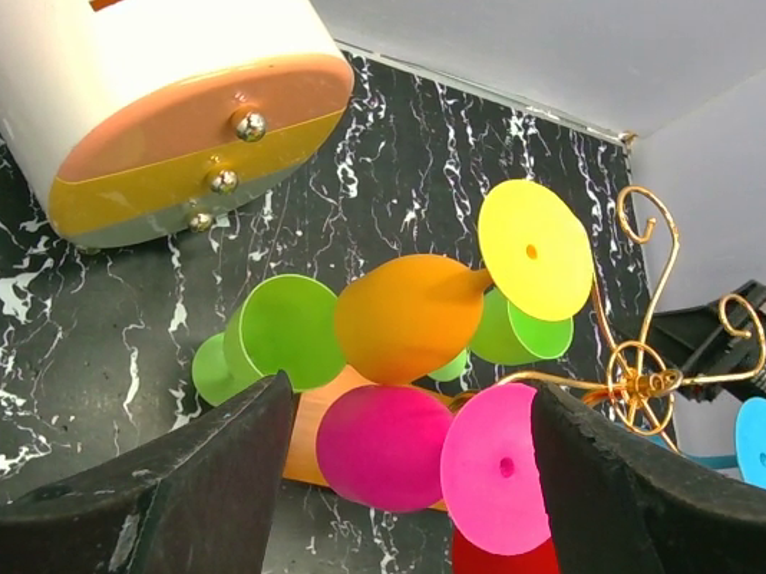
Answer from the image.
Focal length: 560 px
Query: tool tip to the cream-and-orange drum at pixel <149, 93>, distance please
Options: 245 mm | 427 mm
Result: 245 mm
